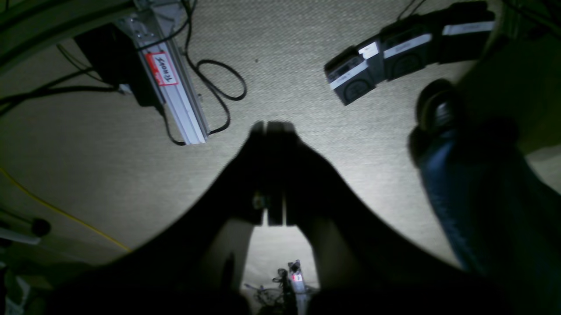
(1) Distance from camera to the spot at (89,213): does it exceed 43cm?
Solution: Yep.
